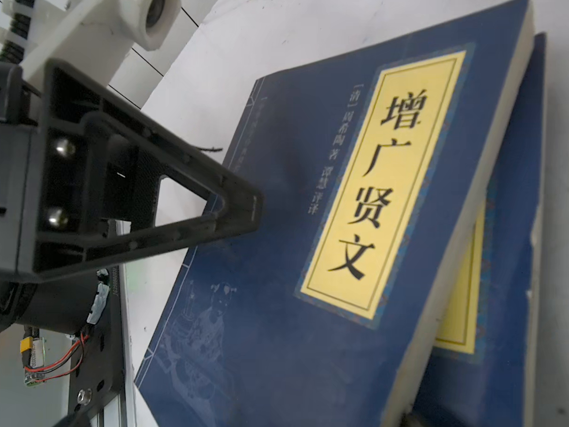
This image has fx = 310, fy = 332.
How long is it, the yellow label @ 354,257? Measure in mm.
approx. 90 mm
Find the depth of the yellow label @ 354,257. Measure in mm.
approx. 110 mm
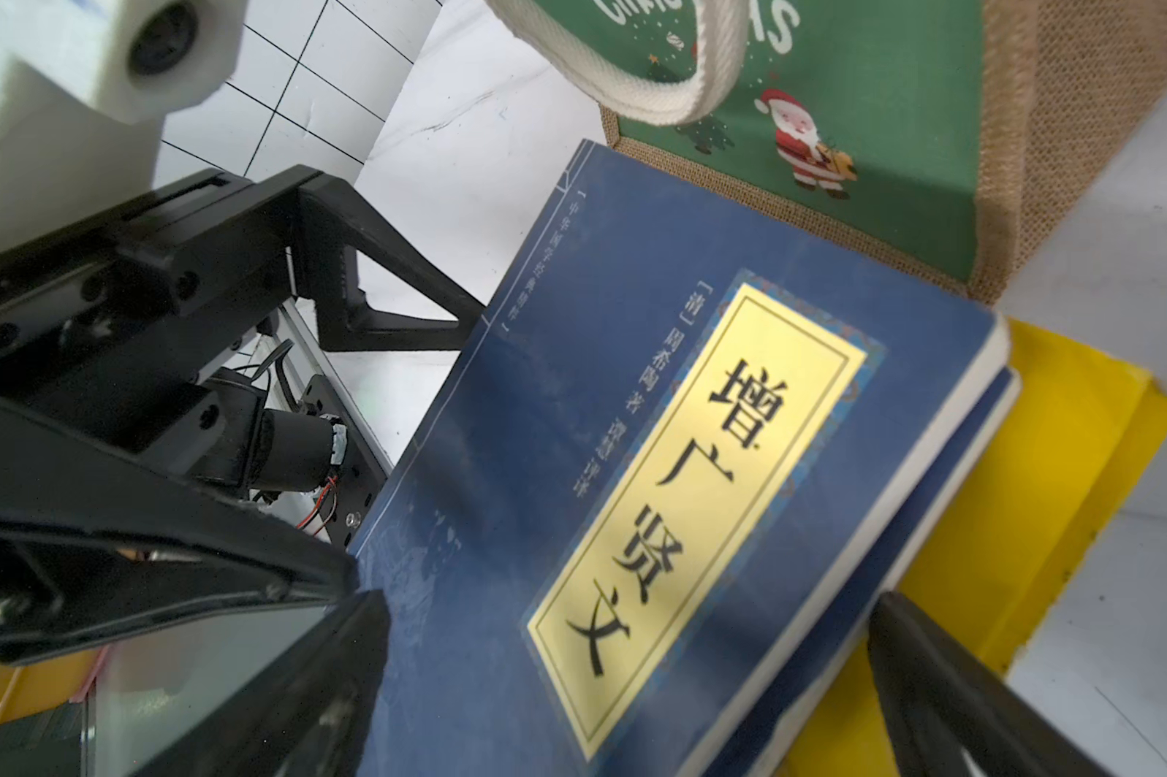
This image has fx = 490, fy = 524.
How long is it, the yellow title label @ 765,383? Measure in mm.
approx. 89 mm
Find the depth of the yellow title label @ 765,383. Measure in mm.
approx. 97 mm
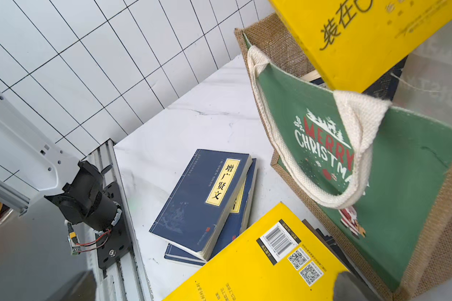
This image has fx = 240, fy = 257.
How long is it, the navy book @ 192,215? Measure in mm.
approx. 182 mm
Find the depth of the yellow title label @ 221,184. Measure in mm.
approx. 430 mm
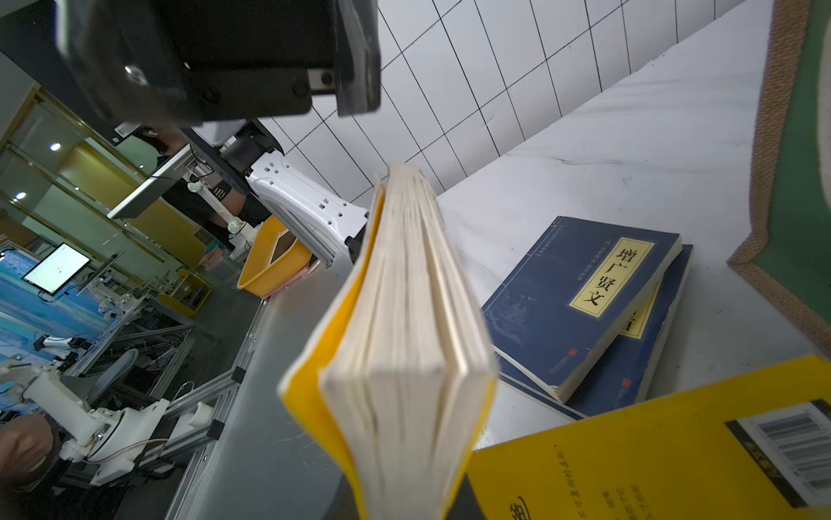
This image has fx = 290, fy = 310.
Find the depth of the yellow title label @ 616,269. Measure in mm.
approx. 288 mm
